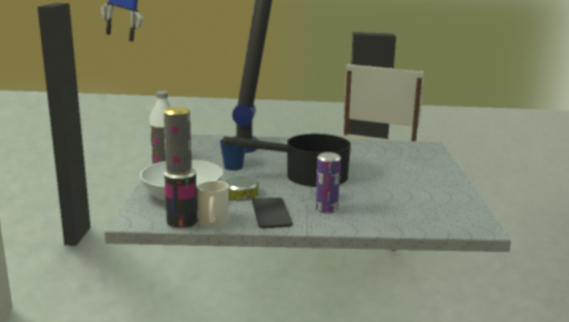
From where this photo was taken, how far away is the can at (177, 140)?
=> The distance between the lens and the can at (177, 140) is 4 ft.
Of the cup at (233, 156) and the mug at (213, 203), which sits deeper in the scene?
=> Between the cup at (233, 156) and the mug at (213, 203), the greater distance from the camera belongs to the cup.
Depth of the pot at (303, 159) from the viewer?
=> The pot at (303, 159) has a depth from the camera of 5 ft.
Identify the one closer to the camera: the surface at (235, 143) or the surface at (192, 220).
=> From the camera's viewpoint, the closer of the surface at (235, 143) and the surface at (192, 220) is the surface at (192, 220).
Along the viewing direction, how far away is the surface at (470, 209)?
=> The camera sees the surface at (470, 209) at a depth of 5 ft.
